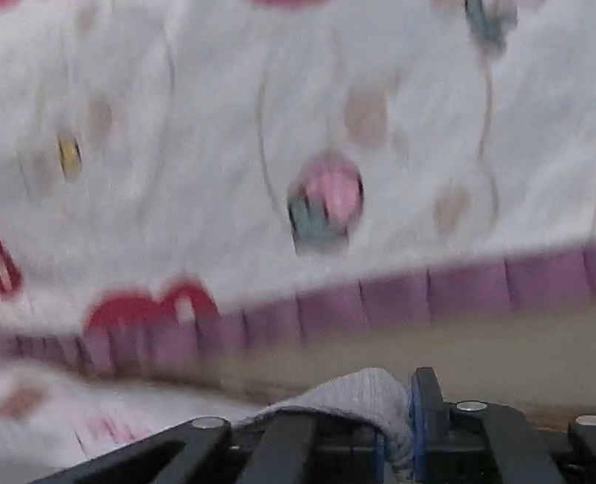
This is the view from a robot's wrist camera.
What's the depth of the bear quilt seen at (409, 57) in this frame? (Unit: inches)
Roughly 15.2 in.
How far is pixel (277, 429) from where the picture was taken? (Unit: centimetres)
Roughly 8.8 cm.
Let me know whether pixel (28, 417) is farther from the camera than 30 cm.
Yes.
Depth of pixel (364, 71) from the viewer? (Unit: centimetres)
Roughly 40.2 cm.
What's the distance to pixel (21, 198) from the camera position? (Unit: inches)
Roughly 23.2 in.
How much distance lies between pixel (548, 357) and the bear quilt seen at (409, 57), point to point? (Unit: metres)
Roughly 0.270 m.
